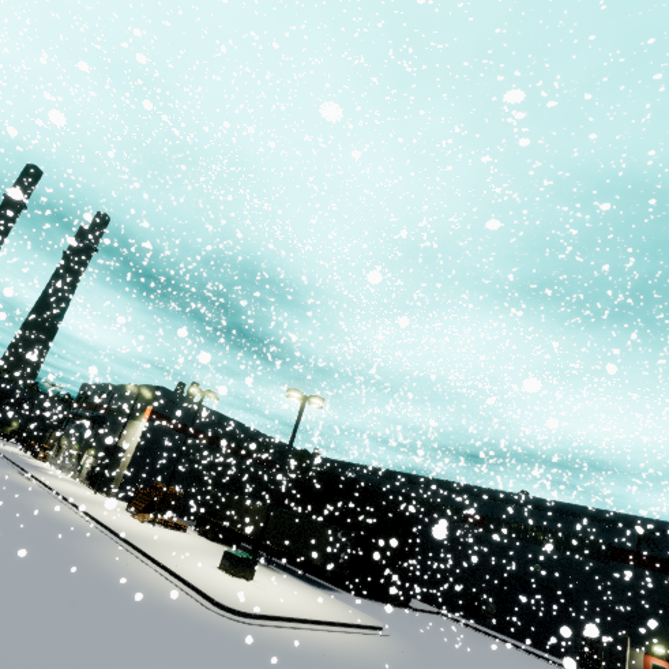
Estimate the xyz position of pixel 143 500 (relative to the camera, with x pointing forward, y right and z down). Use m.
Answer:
(30.93, -14.62, 12.89)

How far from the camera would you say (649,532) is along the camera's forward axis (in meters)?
31.2

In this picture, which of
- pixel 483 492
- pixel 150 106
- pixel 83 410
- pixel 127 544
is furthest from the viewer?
pixel 83 410

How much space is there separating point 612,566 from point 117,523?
33.8 metres

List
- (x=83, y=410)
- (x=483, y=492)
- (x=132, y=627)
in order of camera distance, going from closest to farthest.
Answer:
(x=132, y=627)
(x=483, y=492)
(x=83, y=410)

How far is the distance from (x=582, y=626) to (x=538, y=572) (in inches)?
161

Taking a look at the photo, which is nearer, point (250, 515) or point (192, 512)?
point (250, 515)

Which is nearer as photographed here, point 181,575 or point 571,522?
point 181,575

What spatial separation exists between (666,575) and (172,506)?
1374 inches

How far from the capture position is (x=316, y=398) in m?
23.1

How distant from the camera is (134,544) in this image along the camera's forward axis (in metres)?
19.6

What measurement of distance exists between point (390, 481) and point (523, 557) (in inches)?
561

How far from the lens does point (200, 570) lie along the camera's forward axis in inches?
751

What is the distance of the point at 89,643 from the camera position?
28.8 feet

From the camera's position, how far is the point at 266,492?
40.6 m

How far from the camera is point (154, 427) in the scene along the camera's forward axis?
1542 inches

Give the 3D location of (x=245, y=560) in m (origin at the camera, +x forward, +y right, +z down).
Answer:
(20.62, -4.52, 11.54)

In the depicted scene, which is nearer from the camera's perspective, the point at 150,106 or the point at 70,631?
the point at 150,106

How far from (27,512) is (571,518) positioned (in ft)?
122

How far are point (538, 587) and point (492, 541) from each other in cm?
452

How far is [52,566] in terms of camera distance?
1315cm

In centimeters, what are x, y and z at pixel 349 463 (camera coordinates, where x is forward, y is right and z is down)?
(4947, 151, 1538)

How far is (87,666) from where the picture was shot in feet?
25.6
